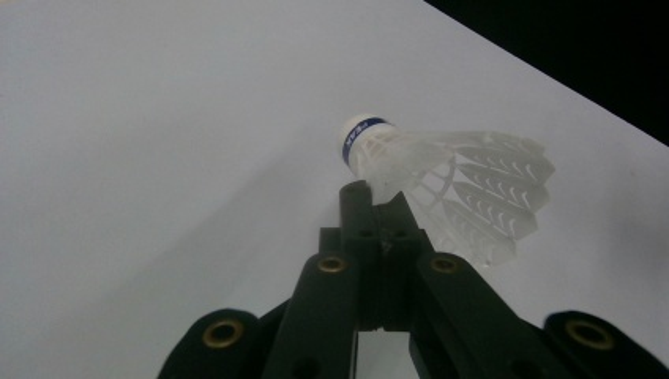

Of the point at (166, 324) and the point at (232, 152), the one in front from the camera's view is the point at (166, 324).
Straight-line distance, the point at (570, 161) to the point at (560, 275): 11 centimeters.
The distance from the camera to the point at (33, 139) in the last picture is 16 centimeters.
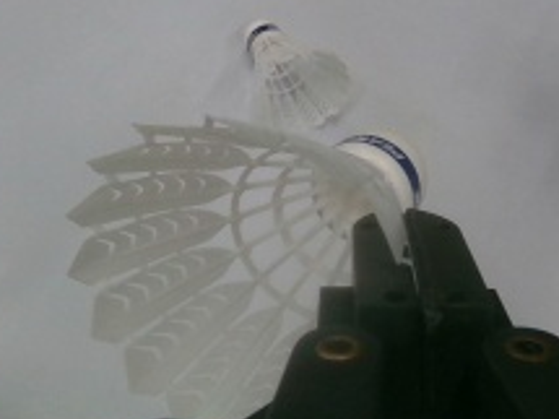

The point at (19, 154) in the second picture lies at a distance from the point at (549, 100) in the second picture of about 37 centimeters.
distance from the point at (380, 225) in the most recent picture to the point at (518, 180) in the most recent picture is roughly 29 centimeters
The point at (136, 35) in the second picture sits 39 centimeters from the camera.
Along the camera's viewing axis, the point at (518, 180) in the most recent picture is 38 centimeters out.
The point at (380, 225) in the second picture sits 13 centimeters from the camera.
